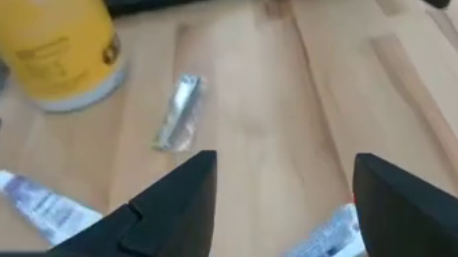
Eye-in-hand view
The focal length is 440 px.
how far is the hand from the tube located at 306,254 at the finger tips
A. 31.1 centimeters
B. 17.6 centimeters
B
